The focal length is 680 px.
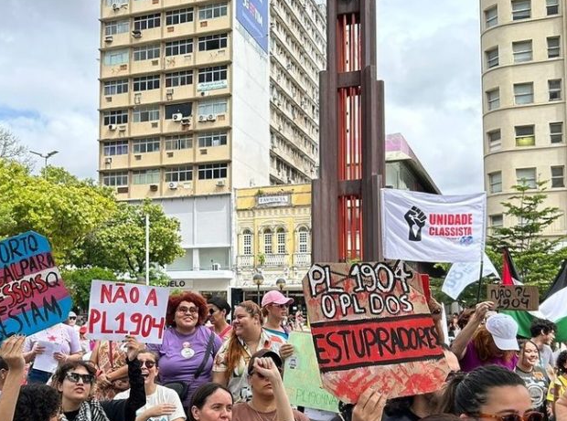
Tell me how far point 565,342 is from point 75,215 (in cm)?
3019

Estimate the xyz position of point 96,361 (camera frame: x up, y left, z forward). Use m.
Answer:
(-1.43, 1.78, 6.28)

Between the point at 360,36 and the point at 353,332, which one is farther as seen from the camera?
the point at 360,36

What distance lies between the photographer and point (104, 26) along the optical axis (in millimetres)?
62257

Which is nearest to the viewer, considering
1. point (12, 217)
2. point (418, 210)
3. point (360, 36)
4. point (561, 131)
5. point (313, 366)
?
point (313, 366)

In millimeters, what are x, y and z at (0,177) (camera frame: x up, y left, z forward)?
(1722, 14768, 34786)

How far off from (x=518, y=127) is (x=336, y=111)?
3014cm

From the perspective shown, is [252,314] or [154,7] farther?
[154,7]

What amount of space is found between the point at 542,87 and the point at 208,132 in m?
28.0

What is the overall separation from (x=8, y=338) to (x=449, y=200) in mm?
7564

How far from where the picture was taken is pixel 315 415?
567 cm

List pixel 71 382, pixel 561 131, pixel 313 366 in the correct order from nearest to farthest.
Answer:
pixel 71 382 < pixel 313 366 < pixel 561 131

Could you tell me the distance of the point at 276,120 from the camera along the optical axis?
6966cm

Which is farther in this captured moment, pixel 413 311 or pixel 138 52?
pixel 138 52

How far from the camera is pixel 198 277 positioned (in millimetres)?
57562

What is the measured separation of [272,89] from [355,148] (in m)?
54.8

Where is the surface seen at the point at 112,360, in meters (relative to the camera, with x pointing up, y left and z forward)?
(-1.51, 1.73, 6.69)

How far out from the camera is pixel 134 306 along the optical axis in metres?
5.72

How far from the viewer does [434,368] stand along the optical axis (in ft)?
9.67

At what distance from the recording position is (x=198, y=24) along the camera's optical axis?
59863 mm

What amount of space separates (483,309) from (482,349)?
0.45m

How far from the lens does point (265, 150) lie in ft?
215

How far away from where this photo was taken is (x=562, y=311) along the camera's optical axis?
10114 millimetres
